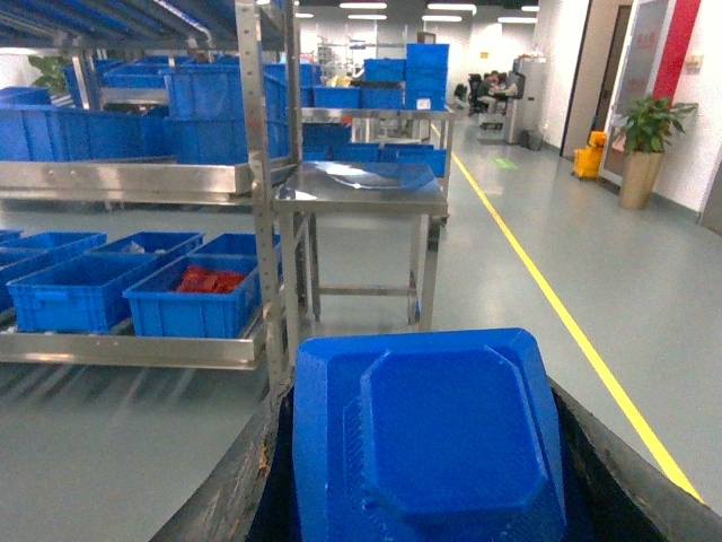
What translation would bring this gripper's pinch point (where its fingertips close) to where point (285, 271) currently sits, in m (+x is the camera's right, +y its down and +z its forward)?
(-0.291, -0.053, 1.428)

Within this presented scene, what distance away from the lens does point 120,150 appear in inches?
61.40

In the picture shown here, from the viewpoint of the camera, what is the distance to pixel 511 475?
66mm

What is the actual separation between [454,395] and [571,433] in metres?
0.022

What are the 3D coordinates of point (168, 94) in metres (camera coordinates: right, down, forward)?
(-0.713, -0.659, 1.608)

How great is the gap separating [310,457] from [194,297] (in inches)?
56.76

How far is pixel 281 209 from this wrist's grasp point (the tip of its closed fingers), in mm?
1372

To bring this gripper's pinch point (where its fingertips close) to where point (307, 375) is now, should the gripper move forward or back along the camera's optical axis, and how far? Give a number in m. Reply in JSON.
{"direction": "back", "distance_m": 0.022}

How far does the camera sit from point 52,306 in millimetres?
1503

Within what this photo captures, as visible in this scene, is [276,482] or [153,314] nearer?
[276,482]

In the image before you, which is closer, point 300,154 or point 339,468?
point 339,468

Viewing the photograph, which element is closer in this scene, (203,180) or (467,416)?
(467,416)

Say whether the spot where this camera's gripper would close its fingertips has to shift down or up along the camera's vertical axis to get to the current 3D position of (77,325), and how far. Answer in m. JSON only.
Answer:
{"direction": "down", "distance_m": 0.130}

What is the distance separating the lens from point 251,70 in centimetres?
121.9

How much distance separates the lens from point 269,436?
0.071m

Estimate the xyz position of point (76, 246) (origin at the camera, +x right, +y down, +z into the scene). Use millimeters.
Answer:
(-1360, -157, 2104)

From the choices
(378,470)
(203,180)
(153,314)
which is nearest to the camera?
(378,470)

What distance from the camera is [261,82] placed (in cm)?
123.8

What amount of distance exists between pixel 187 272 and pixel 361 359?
188.1cm

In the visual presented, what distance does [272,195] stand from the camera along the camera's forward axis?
1.424 metres

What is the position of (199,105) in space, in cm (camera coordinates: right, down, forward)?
(-61.3, -62.8, 163.1)

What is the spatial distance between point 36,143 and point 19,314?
605mm

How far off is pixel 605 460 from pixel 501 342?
0.023 meters

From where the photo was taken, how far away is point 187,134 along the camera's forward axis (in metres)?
1.668

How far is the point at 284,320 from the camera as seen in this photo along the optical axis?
5.345 feet

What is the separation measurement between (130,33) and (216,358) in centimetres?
142.3

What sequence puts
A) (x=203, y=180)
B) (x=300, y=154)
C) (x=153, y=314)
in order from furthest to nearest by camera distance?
(x=300, y=154) → (x=153, y=314) → (x=203, y=180)
